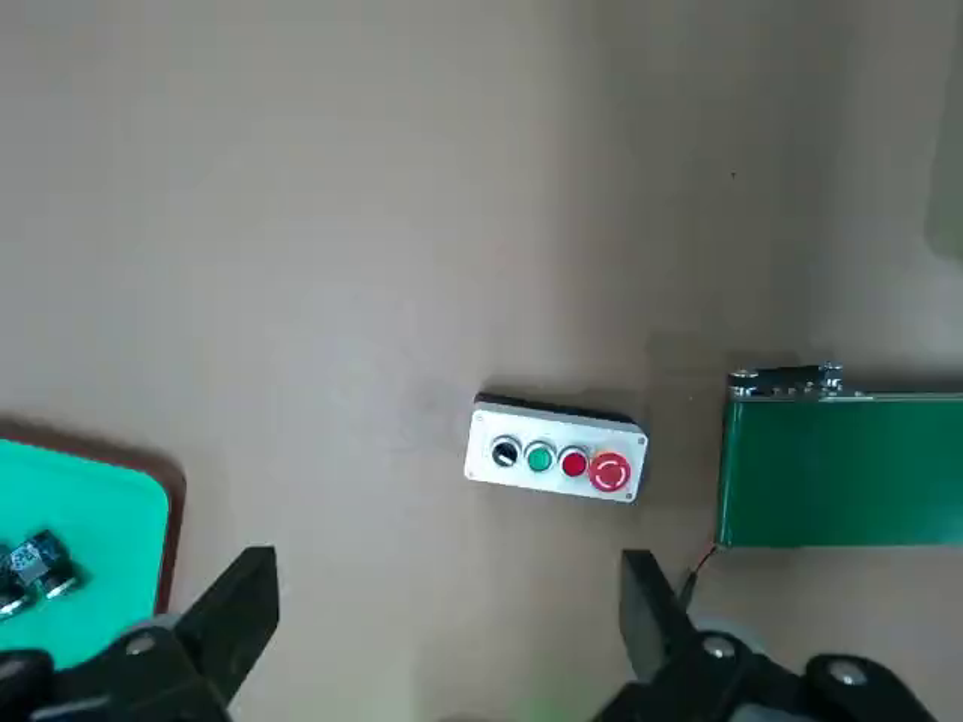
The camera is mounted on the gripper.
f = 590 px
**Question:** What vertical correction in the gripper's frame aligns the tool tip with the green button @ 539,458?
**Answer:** The gripper should go 8.3cm down.

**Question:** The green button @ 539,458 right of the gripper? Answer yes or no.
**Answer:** yes

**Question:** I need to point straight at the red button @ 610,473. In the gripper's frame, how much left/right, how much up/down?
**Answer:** It's 11.9cm right and 9.5cm down.

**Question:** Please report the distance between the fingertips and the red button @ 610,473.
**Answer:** 41.1cm in a straight line.

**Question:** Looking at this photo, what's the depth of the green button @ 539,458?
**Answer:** I'd say 55.4cm.

